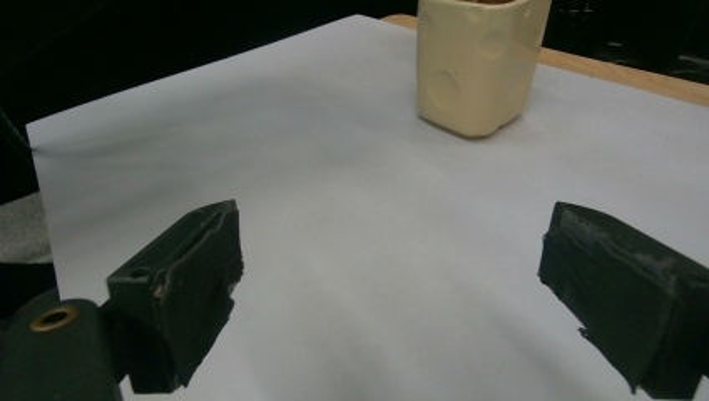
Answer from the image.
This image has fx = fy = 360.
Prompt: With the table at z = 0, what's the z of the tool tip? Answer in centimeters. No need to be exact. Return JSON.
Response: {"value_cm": 10}

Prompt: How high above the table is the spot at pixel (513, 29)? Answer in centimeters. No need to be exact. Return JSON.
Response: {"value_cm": 9}

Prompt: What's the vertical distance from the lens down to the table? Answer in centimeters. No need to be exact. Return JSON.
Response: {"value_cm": 19}

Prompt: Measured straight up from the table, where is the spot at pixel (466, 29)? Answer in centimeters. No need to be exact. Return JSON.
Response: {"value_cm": 9}

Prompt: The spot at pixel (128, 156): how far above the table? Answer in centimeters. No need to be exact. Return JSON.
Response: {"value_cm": 0}

